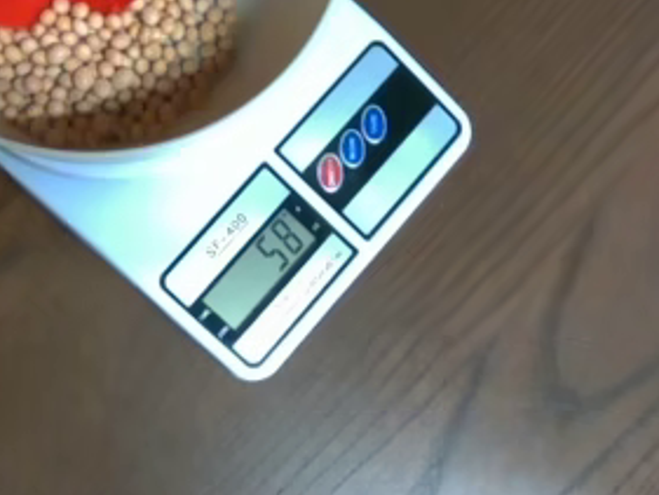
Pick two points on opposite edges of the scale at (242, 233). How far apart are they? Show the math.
Physical size: about 15.0 cm
Edges: (118, 268), (354, 4)
Apparent size = sqrt((354 - 118)^2 + (268 - 4)^2) = 354 px
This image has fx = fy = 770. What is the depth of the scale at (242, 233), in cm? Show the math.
Distance = focal length * physical size / apparent size = 770 * 15.0 / 354 = 32.6 cm
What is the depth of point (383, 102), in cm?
32.5
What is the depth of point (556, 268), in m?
0.35
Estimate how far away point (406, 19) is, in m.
0.35
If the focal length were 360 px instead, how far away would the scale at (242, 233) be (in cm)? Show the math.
Distance = focal length * physical size / apparent size = 360 * 15.0 / 354 = 15.3 cm
